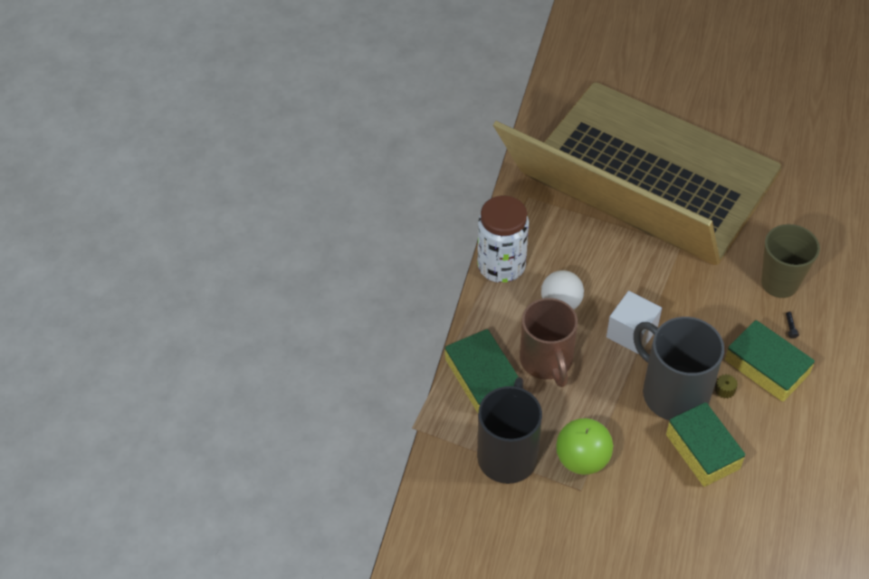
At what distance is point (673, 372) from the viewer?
1.620m

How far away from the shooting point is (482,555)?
1.599 meters

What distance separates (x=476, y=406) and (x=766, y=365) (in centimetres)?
37.7

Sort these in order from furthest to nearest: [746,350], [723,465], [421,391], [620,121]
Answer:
1. [421,391]
2. [620,121]
3. [746,350]
4. [723,465]

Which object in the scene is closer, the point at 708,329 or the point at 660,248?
the point at 708,329

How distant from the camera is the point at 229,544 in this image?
2287mm

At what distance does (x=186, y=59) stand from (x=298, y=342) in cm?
82.4

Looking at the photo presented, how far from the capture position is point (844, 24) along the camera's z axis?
213.3 cm

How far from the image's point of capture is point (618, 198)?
5.837 feet

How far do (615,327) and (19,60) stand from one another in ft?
5.906

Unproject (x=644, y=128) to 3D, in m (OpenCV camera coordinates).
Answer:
(0.313, -0.242, 1.990)

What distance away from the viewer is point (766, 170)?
1.937 meters

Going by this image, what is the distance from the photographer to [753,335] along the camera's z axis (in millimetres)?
1742

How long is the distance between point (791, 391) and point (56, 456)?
133.6cm

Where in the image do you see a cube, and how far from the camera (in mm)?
(629, 319), 1736 mm

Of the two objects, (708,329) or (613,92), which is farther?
(613,92)

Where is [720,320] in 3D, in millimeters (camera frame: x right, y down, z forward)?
(387, 42, 1796)

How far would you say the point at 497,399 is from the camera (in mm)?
1626

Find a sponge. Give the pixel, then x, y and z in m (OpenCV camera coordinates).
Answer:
(769, 360), at (0.433, 0.092, 1.719)
